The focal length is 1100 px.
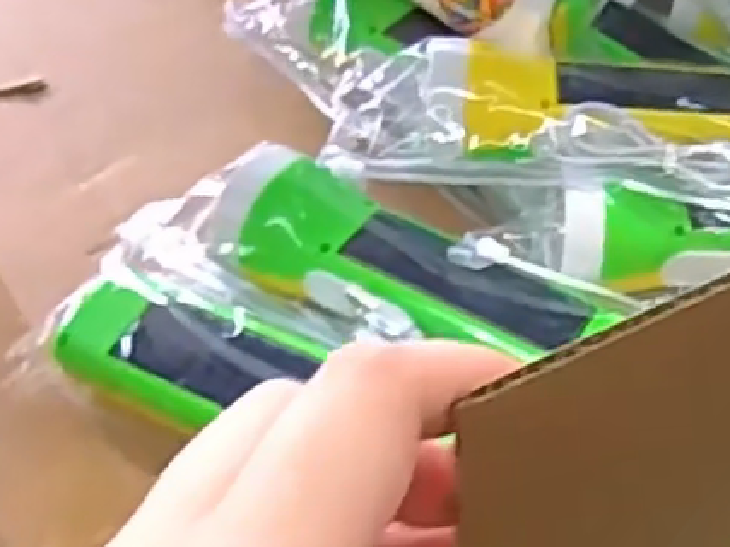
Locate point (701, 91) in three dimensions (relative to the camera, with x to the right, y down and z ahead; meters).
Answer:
(0.132, -0.071, 0.412)

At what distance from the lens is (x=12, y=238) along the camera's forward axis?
484 mm

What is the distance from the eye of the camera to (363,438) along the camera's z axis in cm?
15.2

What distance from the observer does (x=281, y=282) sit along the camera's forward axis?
1.352 ft

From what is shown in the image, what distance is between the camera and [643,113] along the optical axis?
15.88 inches

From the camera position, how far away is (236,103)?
1.804 ft

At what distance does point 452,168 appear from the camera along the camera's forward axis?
0.409 meters

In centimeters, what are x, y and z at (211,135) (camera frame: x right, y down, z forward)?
(-6.8, -6.5, 53.6)

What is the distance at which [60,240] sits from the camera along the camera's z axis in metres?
0.483

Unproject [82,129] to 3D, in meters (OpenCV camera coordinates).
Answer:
(-0.123, -0.067, 0.531)

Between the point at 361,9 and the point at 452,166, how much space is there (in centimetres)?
13.0

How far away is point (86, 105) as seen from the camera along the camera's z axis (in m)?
0.546

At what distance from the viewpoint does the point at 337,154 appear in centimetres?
41.9

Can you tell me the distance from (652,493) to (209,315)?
0.545 ft
